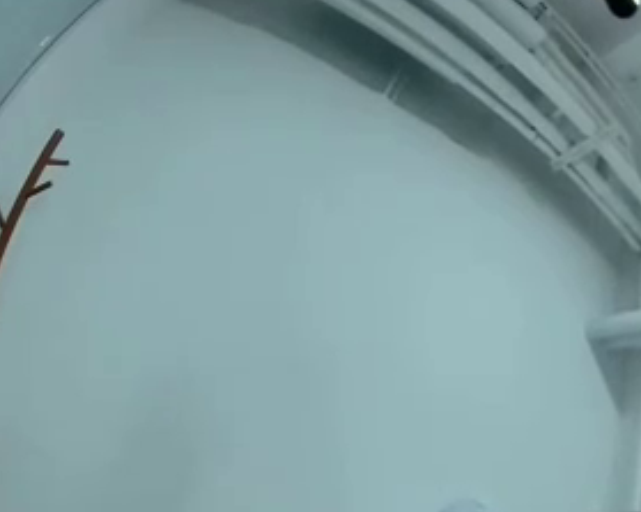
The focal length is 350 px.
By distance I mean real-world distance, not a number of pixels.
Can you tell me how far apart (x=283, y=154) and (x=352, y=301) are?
0.60m

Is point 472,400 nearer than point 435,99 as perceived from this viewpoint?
Yes

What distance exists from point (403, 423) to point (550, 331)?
0.97 meters

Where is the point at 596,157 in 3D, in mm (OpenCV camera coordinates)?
(1372, -647, 1520)

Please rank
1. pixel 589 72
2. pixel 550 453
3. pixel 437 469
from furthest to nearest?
1. pixel 589 72
2. pixel 550 453
3. pixel 437 469

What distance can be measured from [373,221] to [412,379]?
63.6 centimetres

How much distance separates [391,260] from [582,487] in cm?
163.6

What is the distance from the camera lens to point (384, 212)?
1.44 metres

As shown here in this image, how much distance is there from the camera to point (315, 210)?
1.37 meters

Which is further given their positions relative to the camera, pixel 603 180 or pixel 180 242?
pixel 603 180

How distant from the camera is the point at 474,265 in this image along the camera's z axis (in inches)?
58.13

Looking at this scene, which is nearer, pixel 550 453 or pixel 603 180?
pixel 550 453

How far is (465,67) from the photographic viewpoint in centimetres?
141.8

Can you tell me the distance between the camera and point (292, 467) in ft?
3.42

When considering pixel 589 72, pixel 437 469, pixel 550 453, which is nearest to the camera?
pixel 437 469

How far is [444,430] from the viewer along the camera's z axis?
1182 millimetres

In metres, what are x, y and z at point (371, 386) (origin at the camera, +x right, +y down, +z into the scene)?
(0.158, 0.457, 1.187)

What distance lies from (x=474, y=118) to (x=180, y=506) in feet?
6.90

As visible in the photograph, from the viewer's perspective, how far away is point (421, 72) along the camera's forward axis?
1.77 meters

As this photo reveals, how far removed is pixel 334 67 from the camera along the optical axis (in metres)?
1.62

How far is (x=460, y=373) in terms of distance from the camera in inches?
50.55

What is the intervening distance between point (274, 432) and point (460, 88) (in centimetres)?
187.6

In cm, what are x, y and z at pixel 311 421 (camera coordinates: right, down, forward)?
(-5.9, 53.2, 110.7)
